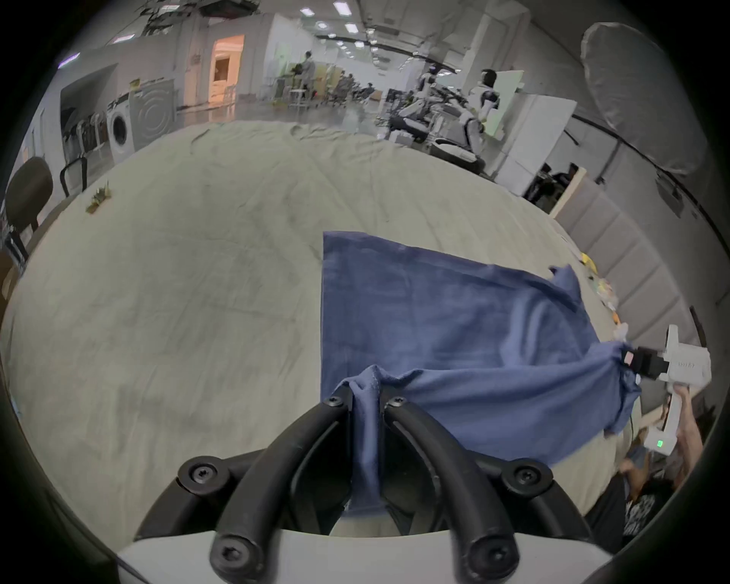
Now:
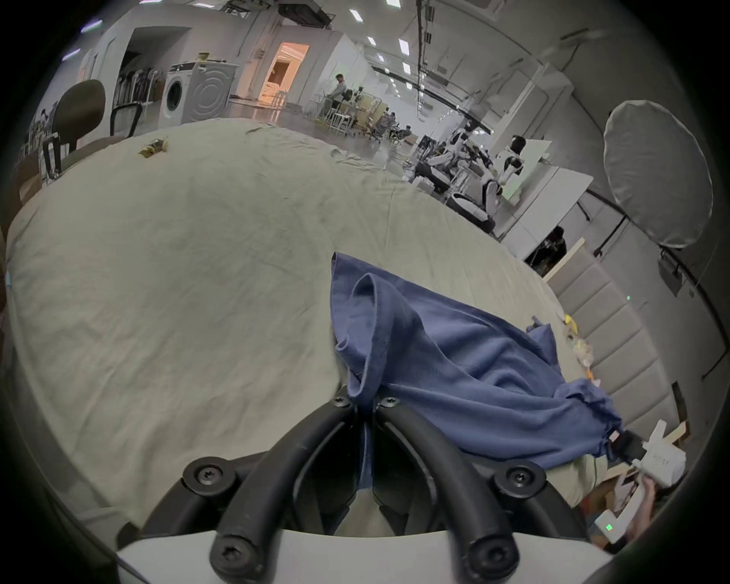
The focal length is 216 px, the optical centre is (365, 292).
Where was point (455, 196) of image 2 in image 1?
[437, 143]
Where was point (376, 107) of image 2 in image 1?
[331, 73]
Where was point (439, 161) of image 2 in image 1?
[411, 111]
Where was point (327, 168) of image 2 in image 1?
[288, 150]
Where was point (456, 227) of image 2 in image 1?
[450, 179]
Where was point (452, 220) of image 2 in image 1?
[442, 172]
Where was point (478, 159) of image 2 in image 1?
[451, 99]
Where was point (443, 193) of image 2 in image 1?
[423, 142]
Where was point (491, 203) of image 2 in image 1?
[476, 142]
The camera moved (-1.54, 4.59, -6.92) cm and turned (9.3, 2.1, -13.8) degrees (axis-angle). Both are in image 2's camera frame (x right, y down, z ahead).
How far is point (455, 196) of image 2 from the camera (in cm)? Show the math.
In image 1: (437, 143)
Lens distortion: too large to triangulate
Depth by eye ≈ 264.5 cm
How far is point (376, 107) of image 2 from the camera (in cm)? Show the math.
In image 1: (331, 73)
Lens distortion: too large to triangulate
Depth by eye ≈ 463.6 cm
